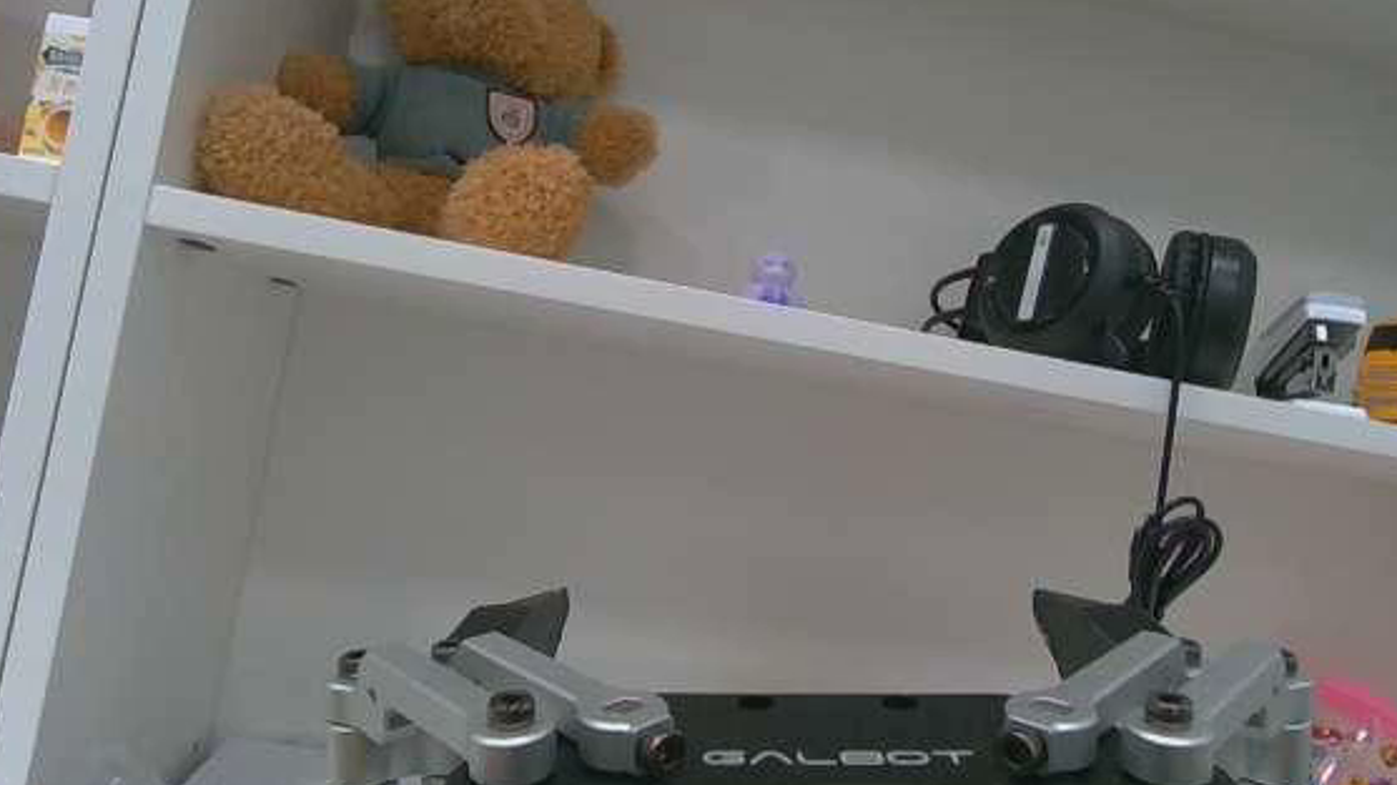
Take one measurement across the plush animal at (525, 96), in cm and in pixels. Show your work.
Actual span ≈ 21.4 cm
Endpoints: (292, 53), (654, 121)
Span in pixels = √((654 - 292)² + (121 - 53)²) = 368 px
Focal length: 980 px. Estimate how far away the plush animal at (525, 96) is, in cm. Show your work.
Depth = focal length × actual span / span in pixels = 980 × 21.4 / 368 = 57.0 cm
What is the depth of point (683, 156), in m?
0.716
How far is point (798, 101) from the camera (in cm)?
73.1
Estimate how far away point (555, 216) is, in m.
0.497
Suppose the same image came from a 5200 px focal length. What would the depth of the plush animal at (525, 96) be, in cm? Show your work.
Depth = focal length × actual span / span in pixels = 5200 × 21.4 / 368 = 302.4 cm
